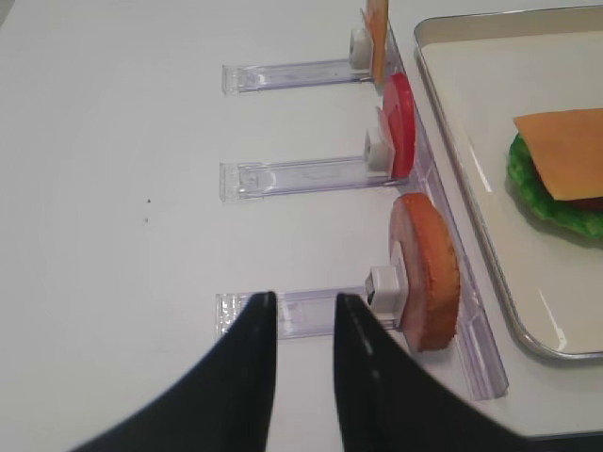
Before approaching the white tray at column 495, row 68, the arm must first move 0.192 m to the right and 0.028 m up.
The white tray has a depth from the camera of 0.456 m.
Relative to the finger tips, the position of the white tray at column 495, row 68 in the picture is higher.
